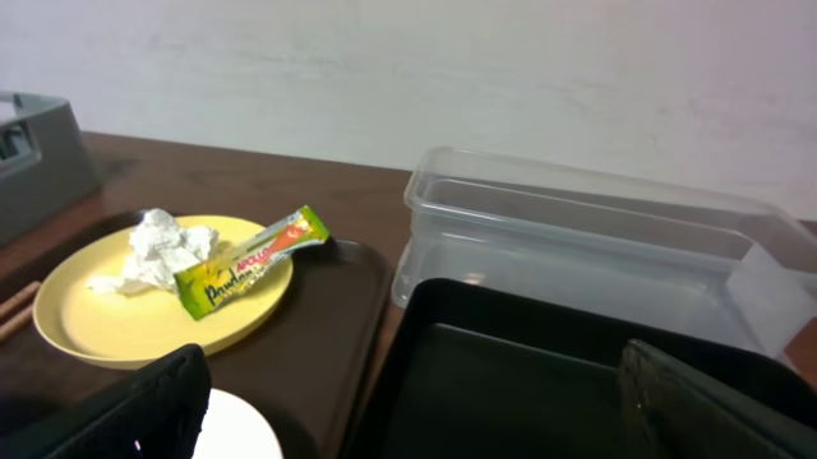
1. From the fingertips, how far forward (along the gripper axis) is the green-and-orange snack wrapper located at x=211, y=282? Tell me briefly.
21.4cm along the approach axis.
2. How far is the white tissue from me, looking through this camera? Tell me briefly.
Approximately 34.2cm.
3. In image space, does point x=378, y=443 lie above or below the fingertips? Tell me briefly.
In the camera image, point x=378, y=443 is below the fingertips.
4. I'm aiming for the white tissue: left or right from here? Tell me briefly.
My answer: left.
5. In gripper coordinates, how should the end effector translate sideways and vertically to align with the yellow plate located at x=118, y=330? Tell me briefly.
It's 21.4cm to the left and 12.5cm down.
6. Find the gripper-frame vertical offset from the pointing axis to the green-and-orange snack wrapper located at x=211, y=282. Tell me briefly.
Shift 10.9cm down.
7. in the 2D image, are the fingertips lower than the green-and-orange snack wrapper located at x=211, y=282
Yes.
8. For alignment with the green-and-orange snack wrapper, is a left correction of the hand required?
Yes
